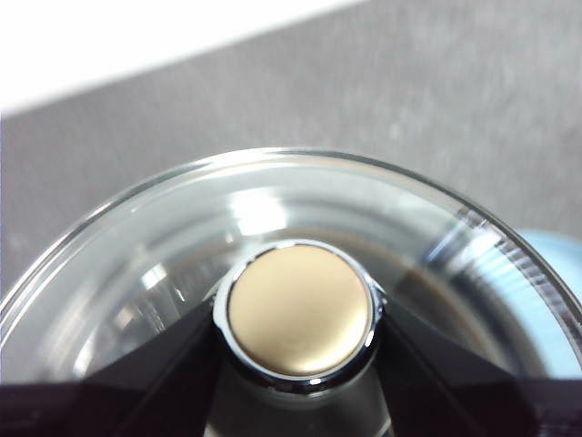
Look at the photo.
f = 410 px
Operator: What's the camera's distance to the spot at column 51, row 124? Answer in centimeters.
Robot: roughly 49.0 centimeters
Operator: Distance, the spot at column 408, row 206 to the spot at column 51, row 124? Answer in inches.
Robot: roughly 18.6 inches
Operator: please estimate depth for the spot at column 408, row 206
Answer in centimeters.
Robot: roughly 17.5 centimeters
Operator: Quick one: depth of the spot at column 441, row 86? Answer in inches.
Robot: roughly 21.8 inches
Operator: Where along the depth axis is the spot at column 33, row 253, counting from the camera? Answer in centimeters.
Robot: roughly 38.2 centimeters
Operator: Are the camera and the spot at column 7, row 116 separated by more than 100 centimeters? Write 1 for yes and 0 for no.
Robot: 0
